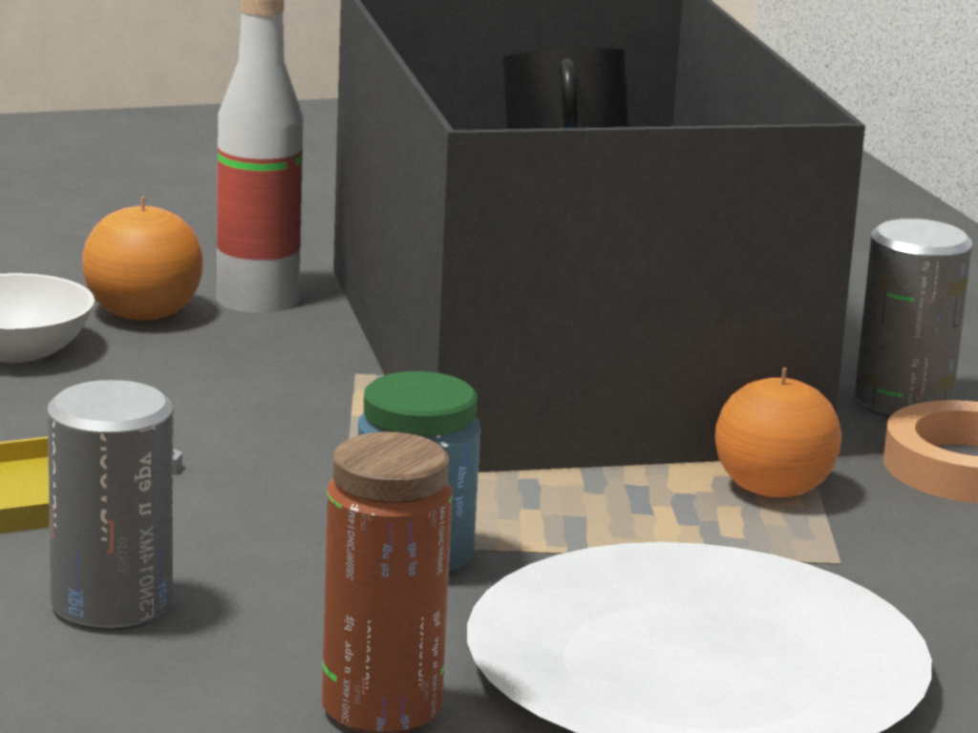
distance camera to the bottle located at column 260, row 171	1.8 m.
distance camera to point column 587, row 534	1.5 m.
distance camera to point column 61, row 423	1.4 m.
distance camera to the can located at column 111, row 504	1.4 m.
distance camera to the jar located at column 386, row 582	1.3 m.
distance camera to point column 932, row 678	1.4 m.
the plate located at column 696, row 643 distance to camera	1.4 m.
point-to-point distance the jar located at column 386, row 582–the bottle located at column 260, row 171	0.6 m.
